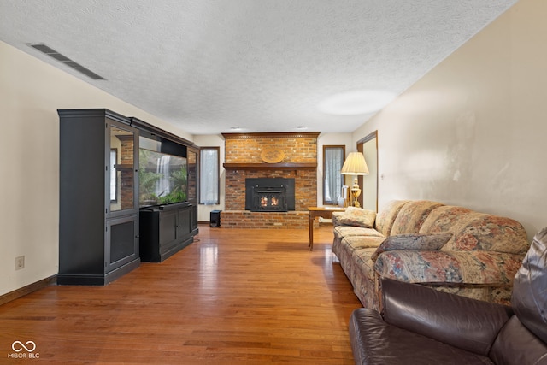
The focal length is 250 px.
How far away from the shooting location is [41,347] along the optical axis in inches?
68.0

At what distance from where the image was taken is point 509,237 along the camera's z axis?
164 centimetres

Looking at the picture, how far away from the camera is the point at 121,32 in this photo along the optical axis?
7.16 ft

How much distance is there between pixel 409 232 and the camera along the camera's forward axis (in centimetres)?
258

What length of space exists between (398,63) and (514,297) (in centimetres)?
247

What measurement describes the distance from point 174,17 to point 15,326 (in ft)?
8.92

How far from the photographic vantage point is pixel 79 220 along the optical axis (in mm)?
2805

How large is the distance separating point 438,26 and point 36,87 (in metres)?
3.91

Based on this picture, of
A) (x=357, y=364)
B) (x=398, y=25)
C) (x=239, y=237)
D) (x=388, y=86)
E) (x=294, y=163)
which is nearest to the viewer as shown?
(x=357, y=364)

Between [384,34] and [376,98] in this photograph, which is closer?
[384,34]

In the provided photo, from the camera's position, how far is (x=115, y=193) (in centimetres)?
300

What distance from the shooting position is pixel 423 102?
10.0 feet

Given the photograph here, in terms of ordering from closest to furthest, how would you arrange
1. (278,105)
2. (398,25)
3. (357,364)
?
(357,364) → (398,25) → (278,105)

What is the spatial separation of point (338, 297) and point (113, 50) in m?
3.29

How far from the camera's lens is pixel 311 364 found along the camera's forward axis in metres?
1.56

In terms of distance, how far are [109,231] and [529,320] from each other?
11.2ft

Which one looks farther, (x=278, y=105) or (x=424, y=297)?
(x=278, y=105)

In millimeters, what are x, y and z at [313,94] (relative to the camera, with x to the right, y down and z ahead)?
(579, -1282, 3678)

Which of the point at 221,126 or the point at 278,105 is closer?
the point at 278,105

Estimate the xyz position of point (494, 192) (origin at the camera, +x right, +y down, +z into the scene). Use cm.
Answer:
(179, 8, 204)

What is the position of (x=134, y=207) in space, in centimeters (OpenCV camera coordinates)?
(-184, 33, 335)

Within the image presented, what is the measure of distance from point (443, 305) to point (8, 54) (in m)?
3.97

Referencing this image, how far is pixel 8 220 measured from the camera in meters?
2.39
